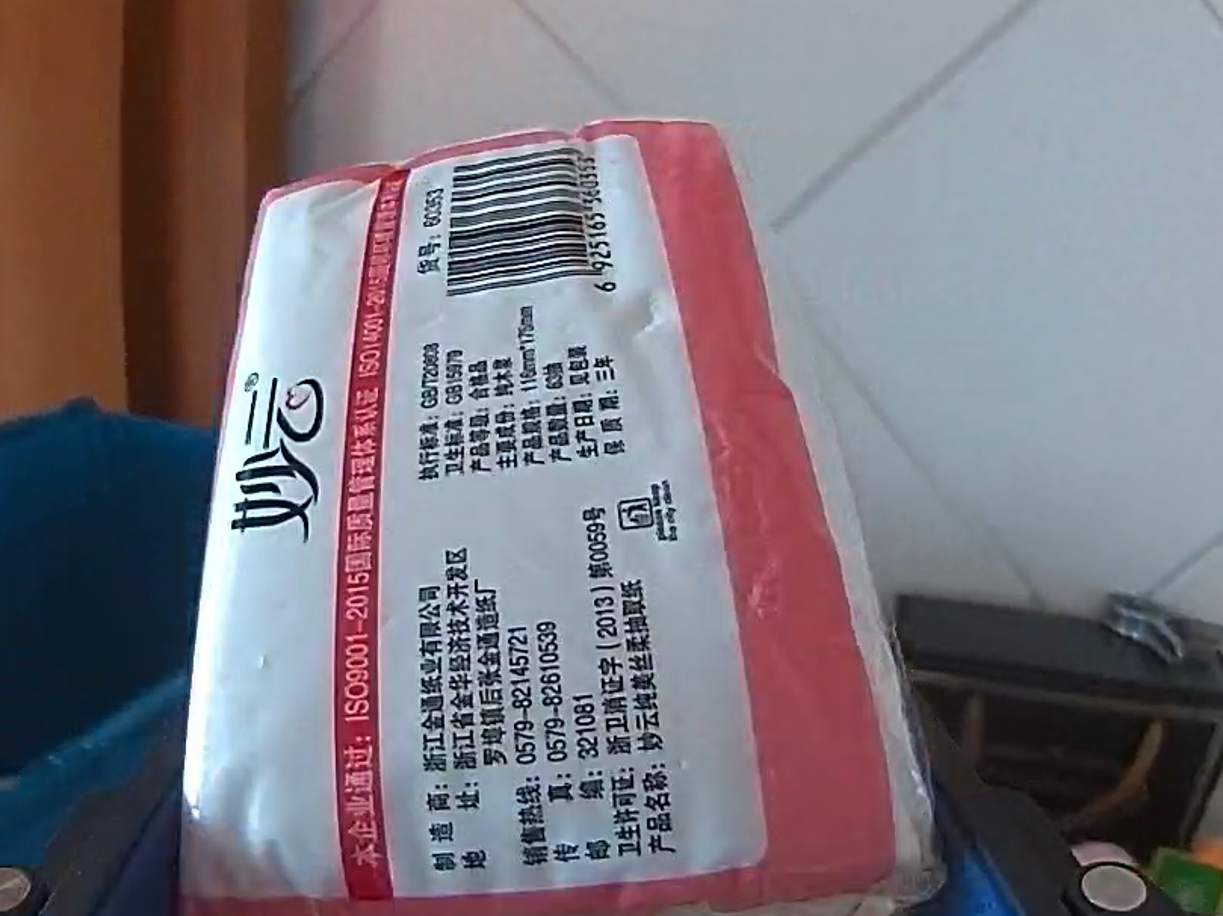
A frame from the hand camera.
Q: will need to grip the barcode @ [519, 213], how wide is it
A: Maybe 2.0 cm.
